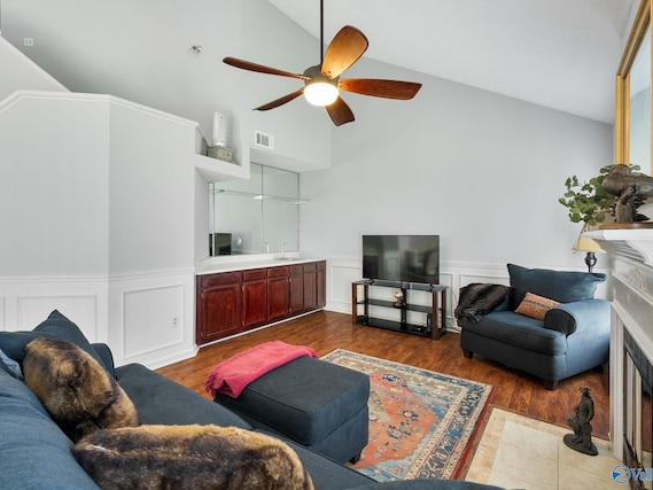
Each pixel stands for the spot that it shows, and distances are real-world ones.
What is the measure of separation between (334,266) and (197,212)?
2.45 metres

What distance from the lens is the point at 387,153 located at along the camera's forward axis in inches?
193

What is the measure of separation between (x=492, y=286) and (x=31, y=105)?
15.2 ft

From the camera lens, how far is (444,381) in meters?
2.91

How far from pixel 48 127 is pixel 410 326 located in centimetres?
447

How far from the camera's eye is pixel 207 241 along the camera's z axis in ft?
14.3

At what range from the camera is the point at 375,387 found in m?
2.79

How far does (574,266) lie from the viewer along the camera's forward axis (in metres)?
3.71

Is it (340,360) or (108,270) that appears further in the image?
(340,360)

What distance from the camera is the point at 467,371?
3161 mm

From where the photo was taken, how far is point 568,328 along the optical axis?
2.79 meters

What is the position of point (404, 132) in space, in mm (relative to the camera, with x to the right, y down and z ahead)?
(1124, -1634, 4747)

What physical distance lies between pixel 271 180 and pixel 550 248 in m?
3.97

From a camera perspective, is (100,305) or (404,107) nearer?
(100,305)

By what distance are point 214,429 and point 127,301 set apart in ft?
9.09

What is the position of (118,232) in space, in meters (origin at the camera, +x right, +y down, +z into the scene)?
(-1.87, -0.11, 2.84)

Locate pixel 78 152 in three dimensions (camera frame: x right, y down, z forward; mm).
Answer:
(-2137, -799, 2700)

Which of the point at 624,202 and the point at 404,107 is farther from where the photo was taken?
the point at 404,107

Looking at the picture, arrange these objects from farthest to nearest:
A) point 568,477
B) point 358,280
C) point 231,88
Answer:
point 358,280
point 231,88
point 568,477

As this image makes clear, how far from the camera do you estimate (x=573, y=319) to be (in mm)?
2782

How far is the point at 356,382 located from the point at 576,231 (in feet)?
11.0

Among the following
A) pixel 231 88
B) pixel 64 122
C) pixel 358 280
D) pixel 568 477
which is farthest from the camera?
pixel 358 280

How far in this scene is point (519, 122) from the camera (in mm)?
3959
